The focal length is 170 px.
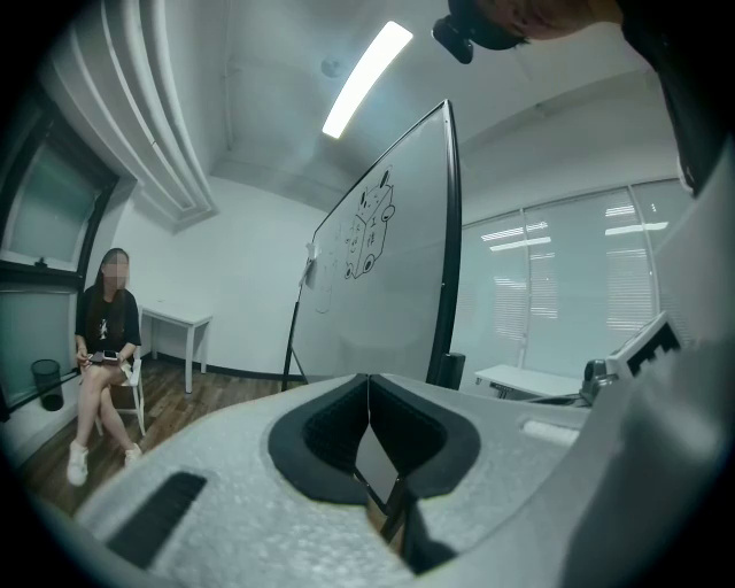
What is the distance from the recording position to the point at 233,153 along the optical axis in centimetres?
180.3

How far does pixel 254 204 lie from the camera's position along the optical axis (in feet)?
6.48

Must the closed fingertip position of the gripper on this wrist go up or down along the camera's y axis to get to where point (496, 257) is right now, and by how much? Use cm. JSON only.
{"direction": "up", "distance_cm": 41.2}

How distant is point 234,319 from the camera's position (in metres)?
1.87

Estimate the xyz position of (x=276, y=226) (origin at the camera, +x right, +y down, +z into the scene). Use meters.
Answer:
(-1.250, -0.889, 2.133)

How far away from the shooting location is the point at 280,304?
2.17m

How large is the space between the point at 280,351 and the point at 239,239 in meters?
1.59

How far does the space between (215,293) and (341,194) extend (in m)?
2.39

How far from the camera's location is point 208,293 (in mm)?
1712

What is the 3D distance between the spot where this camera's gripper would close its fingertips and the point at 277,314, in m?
2.38

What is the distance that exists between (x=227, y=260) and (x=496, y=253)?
3.15m

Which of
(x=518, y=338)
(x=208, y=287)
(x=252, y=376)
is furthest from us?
(x=252, y=376)

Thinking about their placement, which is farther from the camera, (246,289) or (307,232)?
(307,232)

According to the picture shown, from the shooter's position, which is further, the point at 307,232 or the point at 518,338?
the point at 307,232

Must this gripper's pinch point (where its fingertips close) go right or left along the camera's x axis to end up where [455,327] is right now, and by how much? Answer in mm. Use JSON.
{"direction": "right", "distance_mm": 984}

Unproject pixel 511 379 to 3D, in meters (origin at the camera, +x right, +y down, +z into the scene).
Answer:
(0.953, 0.583, 0.880)

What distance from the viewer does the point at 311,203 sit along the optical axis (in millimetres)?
2430

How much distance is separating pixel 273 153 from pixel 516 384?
385.7 cm

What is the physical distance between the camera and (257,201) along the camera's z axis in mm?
1997

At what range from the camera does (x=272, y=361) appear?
2097 millimetres

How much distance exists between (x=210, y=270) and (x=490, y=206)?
3.52m

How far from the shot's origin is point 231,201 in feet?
5.96

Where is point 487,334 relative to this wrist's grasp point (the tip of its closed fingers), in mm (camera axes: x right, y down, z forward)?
(1183, 376, 1391)

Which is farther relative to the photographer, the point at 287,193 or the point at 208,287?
the point at 287,193

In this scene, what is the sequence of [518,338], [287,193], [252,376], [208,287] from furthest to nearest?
[287,193] → [252,376] → [208,287] → [518,338]

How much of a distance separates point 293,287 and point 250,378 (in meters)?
1.39

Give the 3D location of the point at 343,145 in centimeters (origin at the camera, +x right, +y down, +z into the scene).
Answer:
(-35.1, -217.5, 211.1)
